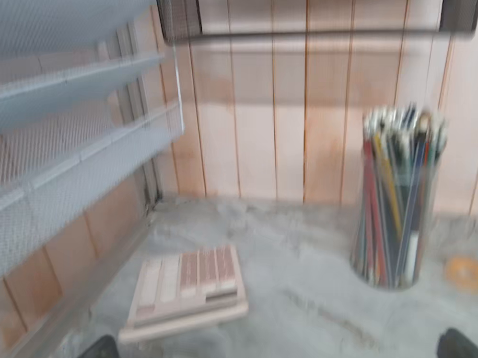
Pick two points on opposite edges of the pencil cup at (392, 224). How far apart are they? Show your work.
Actual span ≈ 12.6 cm
Edge pixels: (385, 287), (398, 172)
Span in the image = sqrt((398 - 385)^2 + (287 - 172)^2) = 116 px
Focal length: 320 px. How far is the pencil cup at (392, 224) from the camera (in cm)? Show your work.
Depth = focal length * actual span / span in the image = 320 * 12.6 / 116 = 34.8 cm
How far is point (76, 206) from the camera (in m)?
0.28
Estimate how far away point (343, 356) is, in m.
0.30
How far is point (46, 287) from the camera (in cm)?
40.6
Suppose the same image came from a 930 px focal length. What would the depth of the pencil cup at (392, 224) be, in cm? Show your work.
Depth = focal length * actual span / span in the image = 930 * 12.6 / 116 = 101.0 cm
